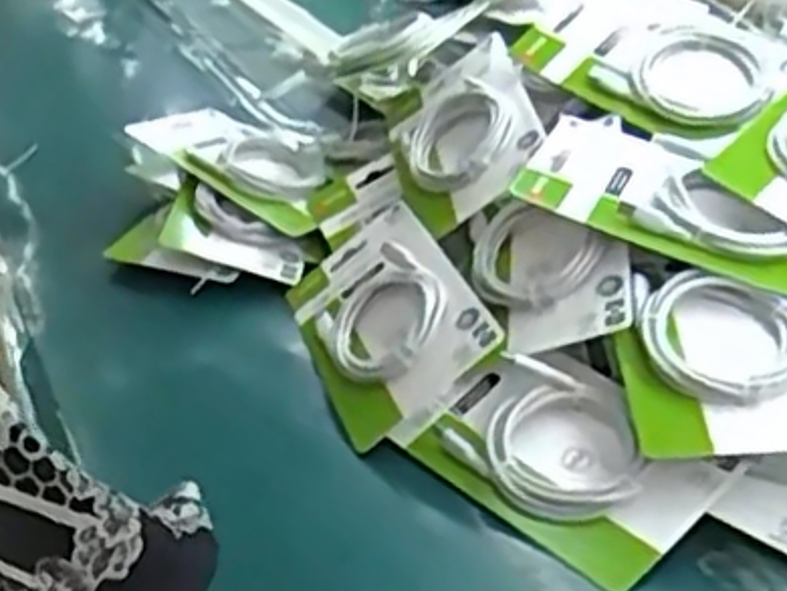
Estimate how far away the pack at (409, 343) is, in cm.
68.7
